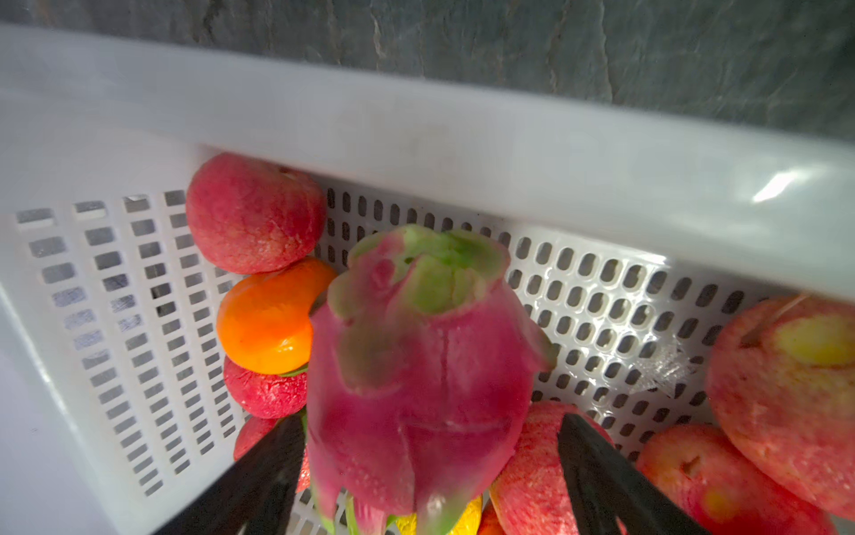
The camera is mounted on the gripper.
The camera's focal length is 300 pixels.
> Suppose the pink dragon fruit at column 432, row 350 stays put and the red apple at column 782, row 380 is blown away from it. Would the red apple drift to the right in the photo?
Yes.
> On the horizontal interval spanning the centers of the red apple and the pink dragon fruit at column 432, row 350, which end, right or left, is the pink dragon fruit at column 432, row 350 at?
Left.
